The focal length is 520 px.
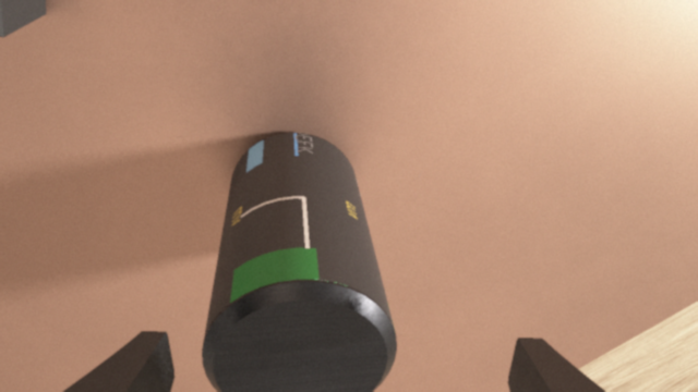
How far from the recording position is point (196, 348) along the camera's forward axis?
331 mm

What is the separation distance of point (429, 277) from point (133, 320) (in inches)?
7.11

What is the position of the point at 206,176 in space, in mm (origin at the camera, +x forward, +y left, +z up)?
(271, 73, 10)

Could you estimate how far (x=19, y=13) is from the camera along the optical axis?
19.9cm

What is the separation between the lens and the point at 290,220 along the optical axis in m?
0.191

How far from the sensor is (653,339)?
1.363 m

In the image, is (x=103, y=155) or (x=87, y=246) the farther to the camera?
(x=87, y=246)

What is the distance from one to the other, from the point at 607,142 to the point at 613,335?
0.156m

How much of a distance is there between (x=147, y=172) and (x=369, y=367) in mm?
157

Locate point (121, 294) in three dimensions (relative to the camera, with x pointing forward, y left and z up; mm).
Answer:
(303, 131, -57)

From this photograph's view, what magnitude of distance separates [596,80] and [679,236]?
0.431ft

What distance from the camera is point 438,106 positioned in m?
0.265

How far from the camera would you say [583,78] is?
26.6 cm

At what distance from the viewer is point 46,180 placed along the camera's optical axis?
0.262 metres

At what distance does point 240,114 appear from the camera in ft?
0.839

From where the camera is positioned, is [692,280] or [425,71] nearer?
[425,71]
